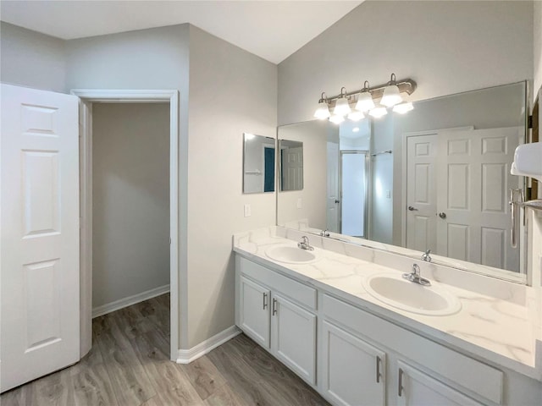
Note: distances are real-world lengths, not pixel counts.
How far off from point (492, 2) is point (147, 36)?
83.1 inches

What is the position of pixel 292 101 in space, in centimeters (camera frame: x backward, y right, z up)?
(-231, 20, 95)

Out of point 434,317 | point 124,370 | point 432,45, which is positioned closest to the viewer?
point 434,317

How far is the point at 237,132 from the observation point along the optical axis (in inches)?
83.7

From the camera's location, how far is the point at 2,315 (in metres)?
1.54

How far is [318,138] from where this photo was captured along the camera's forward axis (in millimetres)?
2178

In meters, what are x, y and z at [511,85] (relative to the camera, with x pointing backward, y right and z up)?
(-1.23, 1.20, 0.59)

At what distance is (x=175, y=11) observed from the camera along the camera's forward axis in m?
1.64

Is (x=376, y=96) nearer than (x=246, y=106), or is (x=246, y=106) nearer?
(x=376, y=96)

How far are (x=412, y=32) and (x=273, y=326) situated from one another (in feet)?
7.15

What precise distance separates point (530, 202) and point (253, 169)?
1.80m

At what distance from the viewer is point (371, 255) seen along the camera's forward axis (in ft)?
5.80

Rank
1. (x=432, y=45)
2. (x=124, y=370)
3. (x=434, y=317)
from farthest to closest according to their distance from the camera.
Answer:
(x=124, y=370) > (x=432, y=45) > (x=434, y=317)

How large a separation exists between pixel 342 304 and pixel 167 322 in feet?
6.09

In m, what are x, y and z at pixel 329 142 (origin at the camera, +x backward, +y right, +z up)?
(-2.10, 0.49, 0.52)

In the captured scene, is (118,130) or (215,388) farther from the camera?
(118,130)

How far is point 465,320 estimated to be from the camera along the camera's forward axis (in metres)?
1.05

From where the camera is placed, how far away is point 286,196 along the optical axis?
7.97 feet

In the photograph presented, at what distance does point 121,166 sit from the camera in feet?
8.52

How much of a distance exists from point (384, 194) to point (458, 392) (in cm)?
114

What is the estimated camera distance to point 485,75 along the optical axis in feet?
4.29

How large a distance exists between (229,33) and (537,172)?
2054 mm

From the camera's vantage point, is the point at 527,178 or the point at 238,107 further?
the point at 238,107
